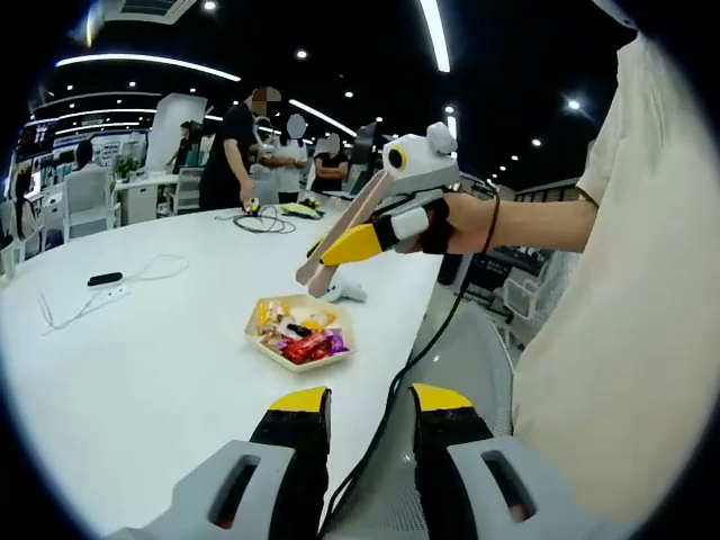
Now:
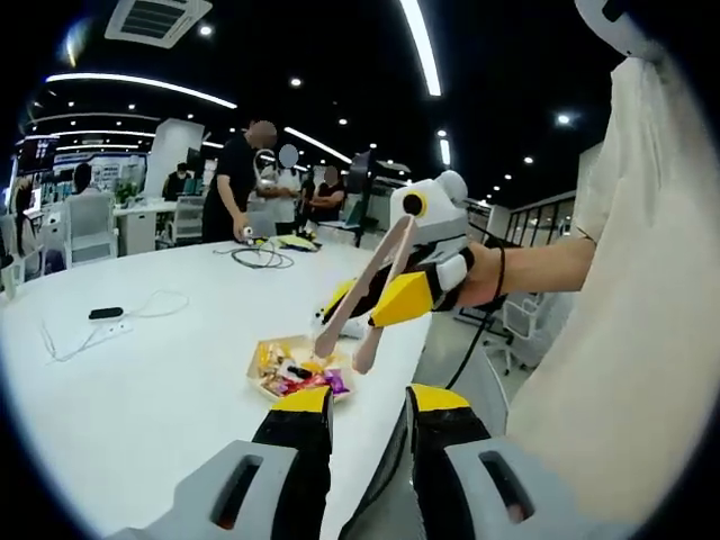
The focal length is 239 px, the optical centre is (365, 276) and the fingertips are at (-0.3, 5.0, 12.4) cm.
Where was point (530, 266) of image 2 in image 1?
[528, 220]
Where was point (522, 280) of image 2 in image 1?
[518, 234]
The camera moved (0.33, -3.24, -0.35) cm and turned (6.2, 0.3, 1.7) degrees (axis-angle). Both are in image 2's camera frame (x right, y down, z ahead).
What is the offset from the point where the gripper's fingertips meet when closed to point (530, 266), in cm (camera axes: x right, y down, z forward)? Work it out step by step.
In image 1: (528, 220)
Lens distortion: too large to triangulate
Depth ≈ 24.2 cm
Right of the camera ≈ 20.2 cm
Down from the camera ≈ -1.3 cm
Offset = (right, down, depth) - fingertips = (20.2, -1.3, 24.2) - (-0.3, 5.0, 12.4) = (20.5, -6.3, 11.8) cm
Is that point where the fingertips would close? no
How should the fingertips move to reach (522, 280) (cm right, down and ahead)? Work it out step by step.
In image 1: (518, 234)
Lens distortion: too large to triangulate
Depth ≈ 24.6 cm
Right of the camera ≈ 19.2 cm
Down from the camera ≈ 0.5 cm
Offset = (right, down, depth) - fingertips = (19.2, 0.5, 24.6) - (-0.3, 5.0, 12.4) = (19.5, -4.5, 12.2) cm
Is that point where the fingertips would close? no
